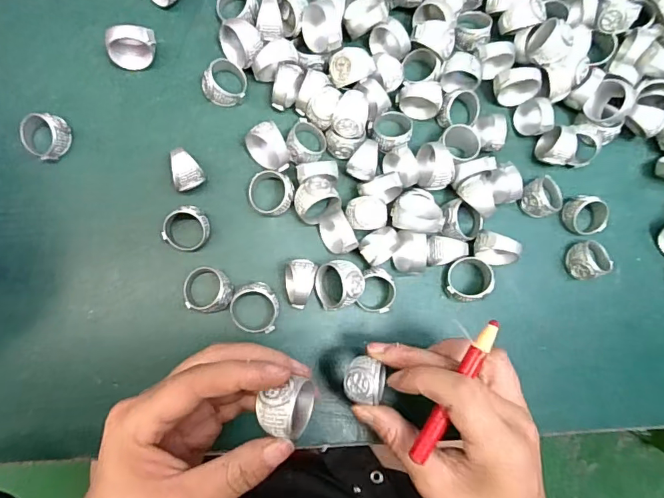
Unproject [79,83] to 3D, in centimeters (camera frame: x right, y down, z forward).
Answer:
(-15.4, -10.0, 28.5)

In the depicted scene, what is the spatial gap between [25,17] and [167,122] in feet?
0.356

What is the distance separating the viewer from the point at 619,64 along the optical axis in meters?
0.316

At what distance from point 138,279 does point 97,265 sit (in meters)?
0.025

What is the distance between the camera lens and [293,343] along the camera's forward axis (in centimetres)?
28.5

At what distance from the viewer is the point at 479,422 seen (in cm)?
20.6

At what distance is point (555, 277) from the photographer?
1.034 ft

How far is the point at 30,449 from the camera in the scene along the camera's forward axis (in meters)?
0.259

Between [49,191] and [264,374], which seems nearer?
[264,374]

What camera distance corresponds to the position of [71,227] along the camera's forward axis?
0.272 metres

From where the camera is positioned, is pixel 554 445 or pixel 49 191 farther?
pixel 554 445

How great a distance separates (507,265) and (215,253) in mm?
181

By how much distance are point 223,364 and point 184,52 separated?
0.677 feet

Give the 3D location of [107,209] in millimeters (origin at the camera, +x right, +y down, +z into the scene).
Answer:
(-133, -23, 277)

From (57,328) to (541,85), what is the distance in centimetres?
32.6

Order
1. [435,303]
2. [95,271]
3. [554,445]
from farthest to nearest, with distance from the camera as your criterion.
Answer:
[554,445] → [435,303] → [95,271]

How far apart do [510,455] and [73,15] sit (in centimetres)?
34.2

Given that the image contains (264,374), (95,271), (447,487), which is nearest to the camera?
(264,374)

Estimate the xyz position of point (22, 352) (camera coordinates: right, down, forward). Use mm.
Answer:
(-177, 59, 260)

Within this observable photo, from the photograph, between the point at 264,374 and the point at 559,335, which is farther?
the point at 559,335

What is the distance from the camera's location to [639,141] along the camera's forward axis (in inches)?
13.15

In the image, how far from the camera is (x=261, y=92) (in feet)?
0.979

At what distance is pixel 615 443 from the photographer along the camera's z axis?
3.522ft
